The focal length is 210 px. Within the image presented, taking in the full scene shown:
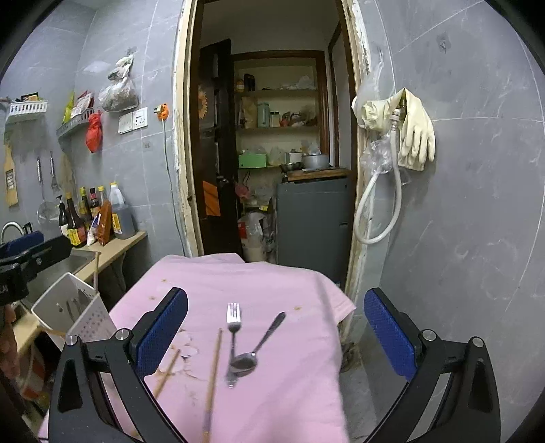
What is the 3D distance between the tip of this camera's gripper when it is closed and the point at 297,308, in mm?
309

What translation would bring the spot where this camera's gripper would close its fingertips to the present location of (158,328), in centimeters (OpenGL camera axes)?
(-5.0, -0.5, 5.7)

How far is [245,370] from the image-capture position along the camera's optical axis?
10.68 inches

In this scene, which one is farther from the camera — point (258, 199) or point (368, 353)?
point (258, 199)

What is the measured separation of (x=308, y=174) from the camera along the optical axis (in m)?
1.130

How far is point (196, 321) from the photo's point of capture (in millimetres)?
369

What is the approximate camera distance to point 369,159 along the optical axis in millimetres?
582

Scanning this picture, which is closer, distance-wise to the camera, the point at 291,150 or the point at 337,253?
the point at 337,253

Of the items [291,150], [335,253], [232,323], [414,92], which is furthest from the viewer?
[291,150]

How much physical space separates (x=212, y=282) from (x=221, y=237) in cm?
123.3

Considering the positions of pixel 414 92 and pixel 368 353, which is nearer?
pixel 414 92

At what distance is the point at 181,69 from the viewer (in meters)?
0.588

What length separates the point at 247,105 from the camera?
1.734 meters

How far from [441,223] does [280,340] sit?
1.636 ft

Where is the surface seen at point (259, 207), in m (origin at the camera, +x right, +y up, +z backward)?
(-0.141, 0.218, -2.030)

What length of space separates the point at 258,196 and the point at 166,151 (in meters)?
1.406

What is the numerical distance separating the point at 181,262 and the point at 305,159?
109.1 cm

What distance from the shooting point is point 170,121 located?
2.179 feet

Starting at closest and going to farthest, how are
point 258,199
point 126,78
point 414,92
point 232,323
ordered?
point 232,323
point 414,92
point 126,78
point 258,199

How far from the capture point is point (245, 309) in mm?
408

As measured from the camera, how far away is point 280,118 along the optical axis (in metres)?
1.808

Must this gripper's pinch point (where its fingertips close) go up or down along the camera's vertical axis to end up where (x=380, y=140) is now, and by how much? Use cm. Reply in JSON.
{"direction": "up", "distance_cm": 30.8}

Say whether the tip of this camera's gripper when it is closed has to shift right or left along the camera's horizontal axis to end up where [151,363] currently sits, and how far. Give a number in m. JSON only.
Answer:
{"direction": "left", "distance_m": 0.050}

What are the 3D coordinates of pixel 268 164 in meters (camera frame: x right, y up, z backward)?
(-0.047, 0.619, -1.911)

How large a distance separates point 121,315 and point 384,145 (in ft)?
2.725

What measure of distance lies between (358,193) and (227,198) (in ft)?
3.473

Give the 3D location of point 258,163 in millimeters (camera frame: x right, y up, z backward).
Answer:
(-143, 602, -1816)
